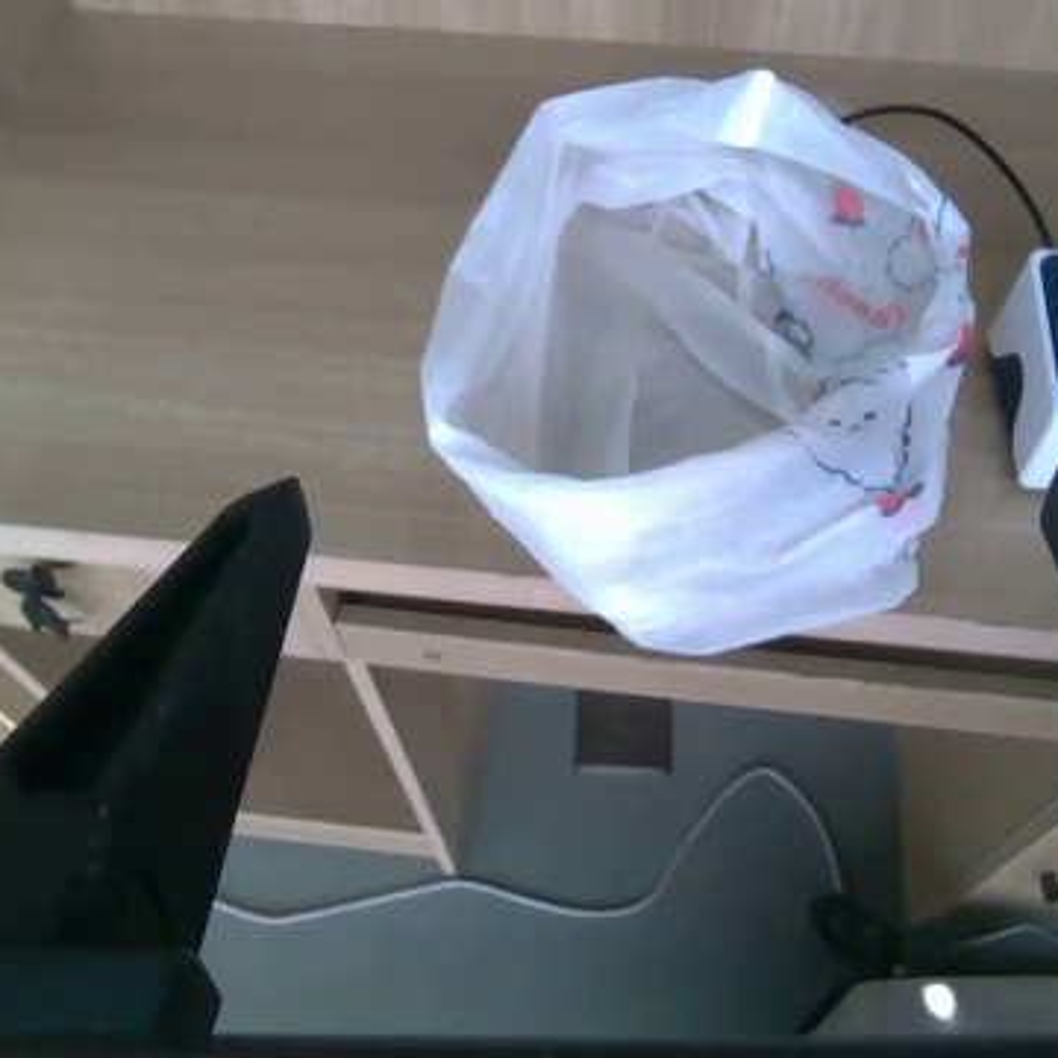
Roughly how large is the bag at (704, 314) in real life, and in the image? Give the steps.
Real span ≈ 27.3 cm
Endpoints: (640, 646), (751, 74)
Apparent span = √((751 − 640)² + (646 − 74)²) = 583 px
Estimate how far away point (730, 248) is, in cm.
58.2
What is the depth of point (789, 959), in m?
1.030
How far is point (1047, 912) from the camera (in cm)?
92.0
